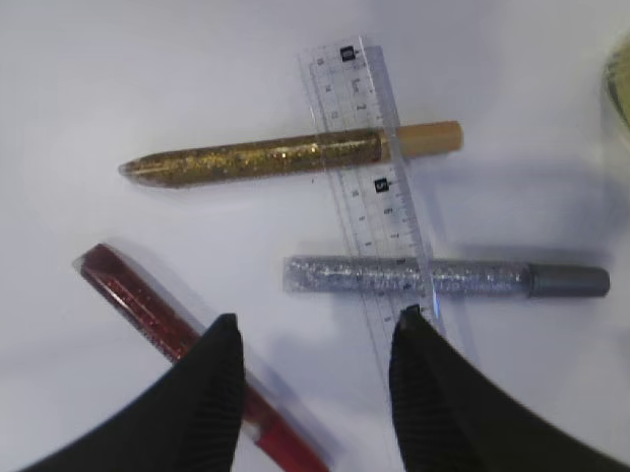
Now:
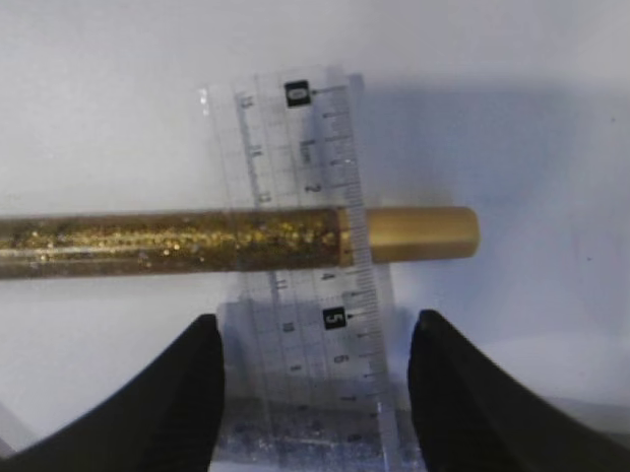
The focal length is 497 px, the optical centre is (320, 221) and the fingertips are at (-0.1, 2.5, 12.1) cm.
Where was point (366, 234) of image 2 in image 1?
[397, 143]
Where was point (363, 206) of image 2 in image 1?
[393, 126]
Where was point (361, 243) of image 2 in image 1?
[394, 149]
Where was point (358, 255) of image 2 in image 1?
[394, 157]
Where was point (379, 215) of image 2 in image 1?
[404, 131]
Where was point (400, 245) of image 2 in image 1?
[418, 148]
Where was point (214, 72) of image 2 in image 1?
[300, 45]
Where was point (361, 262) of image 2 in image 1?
[396, 160]
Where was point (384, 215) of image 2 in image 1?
[407, 131]
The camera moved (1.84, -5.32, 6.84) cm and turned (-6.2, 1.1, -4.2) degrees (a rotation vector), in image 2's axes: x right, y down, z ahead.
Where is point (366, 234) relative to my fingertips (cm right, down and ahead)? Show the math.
In image 1: (397, 143)
Lens distortion: small
With the camera's turn undone = (397, 143) rotated by (6.2, -1.1, 4.2) degrees = (396, 93)
Parallax in y = 93 − 234 = -141 px
Pixels from centre = 93 − 221 = -128 px
Depth = (focal length × move down − pixels from centre × move ahead) / parallax = (497 × (-5.32) − (-128) × 6.84) / (-141) = (-2644.04 − (-875.52)) / (-141) = -1768.52 / (-141) = 12.5 cm
Right of the camera = (x − centre x) × depth / focal length = (366 − 320) × 12.5 / 497 = 1.2 cm
Down from the camera = (y − centre y) × depth / focal length = (234 − 221) × 12.5 / 497 = 0.3 cm
Offset = (right, down, depth) − fingertips = (1.2, 0.3, 12.5) − (-0.1, 2.5, 12.1) = (1.3, -2.2, 0.4) cm
Between the fingers? no
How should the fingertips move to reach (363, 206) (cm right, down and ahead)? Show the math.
In image 1: (393, 126)
Lens distortion: small
With the camera's turn undone = (393, 126) rotated by (6.2, -1.1, 4.2) degrees = (394, 75)
Parallax in y = 75 − 206 = -131 px
Pixels from centre = 75 − 221 = -146 px
Depth = (focal length × move down − pixels from centre × move ahead) / parallax = (497 × (-5.32) − (-146) × 6.84) / (-131) = (-2644.04 − (-998.64)) / (-131) = -1645.4 / (-131) = 12.6 cm
Right of the camera = (x − centre x) × depth / focal length = (363 − 320) × 12.6 / 497 = 1.1 cm
Down from the camera = (y − centre y) × depth / focal length = (206 − 221) × 12.6 / 497 = -0.4 cm
Offset = (right, down, depth) − fingertips = (1.1, -0.4, 12.6) − (-0.1, 2.5, 12.1) = (1.2, -2.9, 0.5) cm
Between the fingers? no
